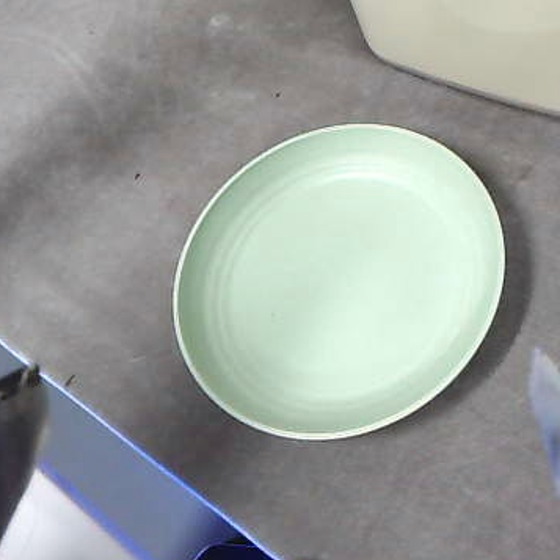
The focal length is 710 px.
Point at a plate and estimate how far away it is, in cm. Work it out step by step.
Position in the image: (339, 273)
Opposite edges: (174, 282), (502, 282)
Size in the image = 502 − 174 = 328 px
Actual size ≈ 19.6 cm
Depth = focal length × actual size / size in the image = 710 × 19.6 / 328 = 42.4 cm
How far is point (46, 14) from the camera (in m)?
0.664
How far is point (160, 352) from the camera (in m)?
0.451
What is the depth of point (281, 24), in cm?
55.0
